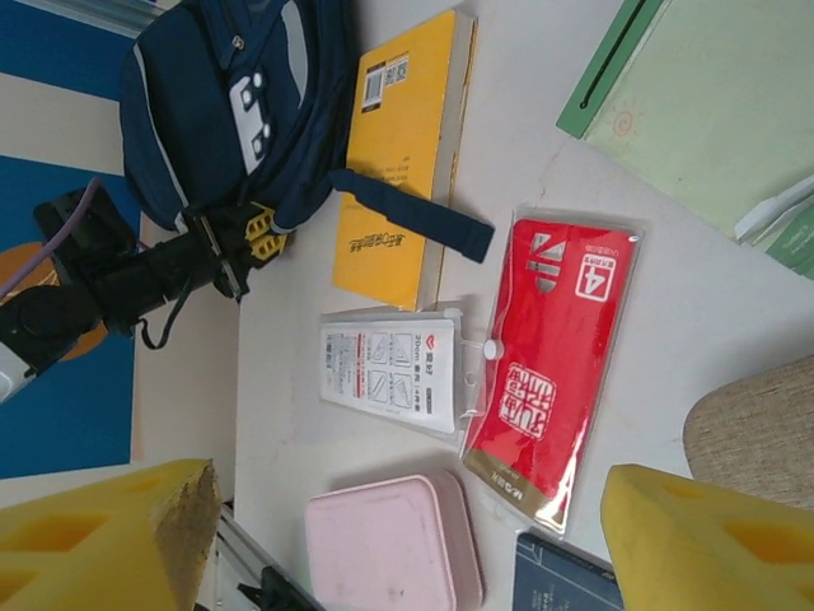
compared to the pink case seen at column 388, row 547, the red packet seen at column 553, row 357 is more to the right in this shot.
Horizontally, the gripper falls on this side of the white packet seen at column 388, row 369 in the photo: right
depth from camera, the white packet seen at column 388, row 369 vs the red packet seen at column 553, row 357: farther
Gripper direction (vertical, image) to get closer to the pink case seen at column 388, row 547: down.
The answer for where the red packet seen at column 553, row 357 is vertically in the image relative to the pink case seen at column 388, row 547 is up.
